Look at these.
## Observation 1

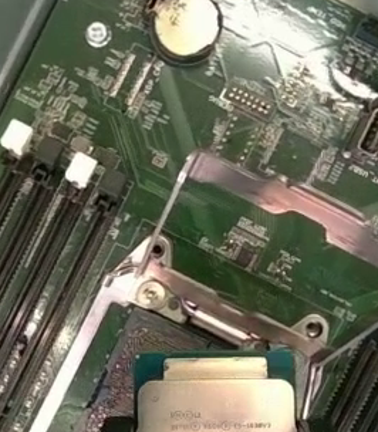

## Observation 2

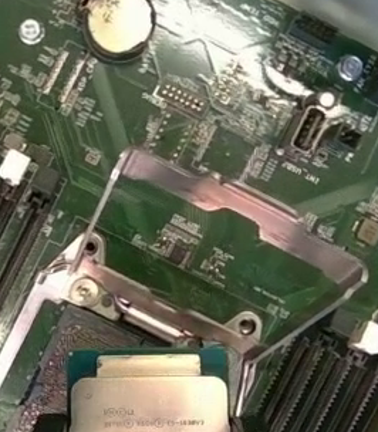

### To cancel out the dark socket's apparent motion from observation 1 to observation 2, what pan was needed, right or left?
left

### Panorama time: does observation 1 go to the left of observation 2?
yes

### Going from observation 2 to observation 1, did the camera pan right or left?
left

